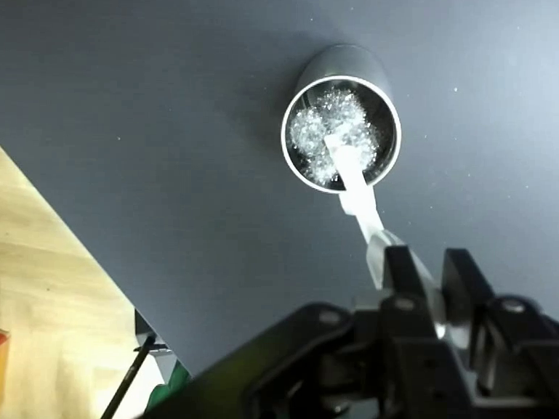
Input: Which is farther away in this picture, point column 424, row 334 or point column 538, row 147?
Output: Point column 538, row 147.
Input: Looking at this photo, is point column 126, row 3 farther from the camera than point column 188, row 396? Return a boolean.
Output: True
Input: As seen in the photo, which lies farther from the camera: point column 115, row 406 or point column 100, row 192?
Output: Point column 115, row 406.
Input: What's the camera depth reading for point column 227, row 281 (millimeters)?
Output: 695mm.
